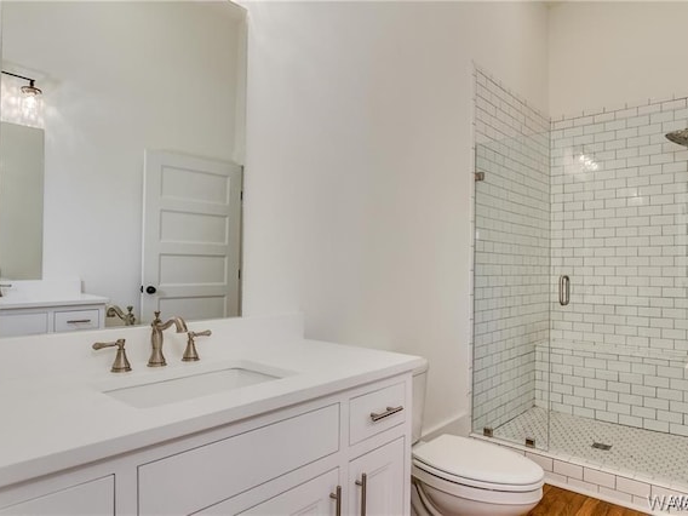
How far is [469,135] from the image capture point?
272cm

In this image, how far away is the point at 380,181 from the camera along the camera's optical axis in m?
2.13

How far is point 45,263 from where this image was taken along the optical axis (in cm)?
121

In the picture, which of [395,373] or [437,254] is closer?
[395,373]

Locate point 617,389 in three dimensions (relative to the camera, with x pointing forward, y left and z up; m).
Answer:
(3.09, -1.77, -0.85)

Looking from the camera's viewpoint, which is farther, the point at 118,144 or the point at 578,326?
the point at 578,326

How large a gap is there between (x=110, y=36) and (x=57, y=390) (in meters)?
0.96

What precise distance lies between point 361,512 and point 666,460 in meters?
2.15

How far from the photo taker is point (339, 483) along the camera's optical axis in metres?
1.16

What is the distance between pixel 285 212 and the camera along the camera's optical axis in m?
1.75

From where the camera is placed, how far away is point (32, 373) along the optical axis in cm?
111

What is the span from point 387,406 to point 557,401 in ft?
8.00

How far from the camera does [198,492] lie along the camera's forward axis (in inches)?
34.2

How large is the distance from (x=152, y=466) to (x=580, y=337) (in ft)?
10.9

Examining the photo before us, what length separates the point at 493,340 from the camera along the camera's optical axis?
2.90m

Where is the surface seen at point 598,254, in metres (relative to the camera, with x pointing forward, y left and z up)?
(3.40, -1.82, 0.02)

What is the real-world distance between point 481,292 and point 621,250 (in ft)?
4.08

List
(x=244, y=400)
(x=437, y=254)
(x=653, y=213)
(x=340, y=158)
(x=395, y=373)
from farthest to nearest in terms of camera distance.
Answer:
(x=653, y=213) > (x=437, y=254) > (x=340, y=158) > (x=395, y=373) > (x=244, y=400)

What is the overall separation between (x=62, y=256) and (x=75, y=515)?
2.43ft

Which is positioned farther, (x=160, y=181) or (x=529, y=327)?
(x=529, y=327)

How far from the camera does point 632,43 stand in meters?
3.45

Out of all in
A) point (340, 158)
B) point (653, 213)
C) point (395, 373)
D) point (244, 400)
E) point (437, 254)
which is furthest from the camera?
point (653, 213)

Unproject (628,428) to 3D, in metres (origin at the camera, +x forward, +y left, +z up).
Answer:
(3.01, -1.79, -1.07)
